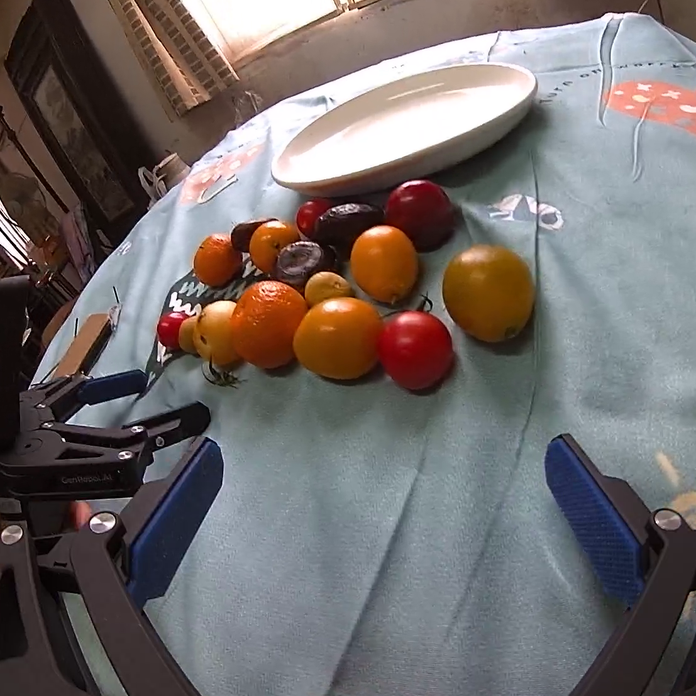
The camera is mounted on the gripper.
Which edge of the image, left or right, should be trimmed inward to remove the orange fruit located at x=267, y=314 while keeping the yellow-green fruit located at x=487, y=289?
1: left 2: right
1
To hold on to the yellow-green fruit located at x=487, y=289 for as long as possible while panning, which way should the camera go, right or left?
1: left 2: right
2
